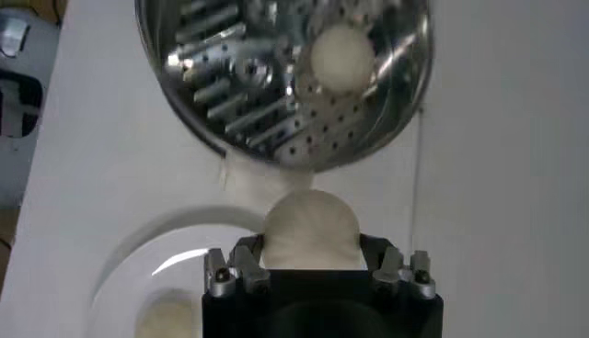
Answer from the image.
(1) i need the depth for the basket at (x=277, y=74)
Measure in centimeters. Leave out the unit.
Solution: 34.8
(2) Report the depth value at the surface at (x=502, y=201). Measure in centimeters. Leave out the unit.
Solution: 59.0
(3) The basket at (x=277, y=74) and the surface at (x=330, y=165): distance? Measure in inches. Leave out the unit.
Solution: 5.4
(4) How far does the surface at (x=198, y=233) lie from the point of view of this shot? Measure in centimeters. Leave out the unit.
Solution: 43.1
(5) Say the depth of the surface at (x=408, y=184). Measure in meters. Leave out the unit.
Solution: 0.555
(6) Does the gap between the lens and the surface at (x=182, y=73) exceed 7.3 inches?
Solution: yes
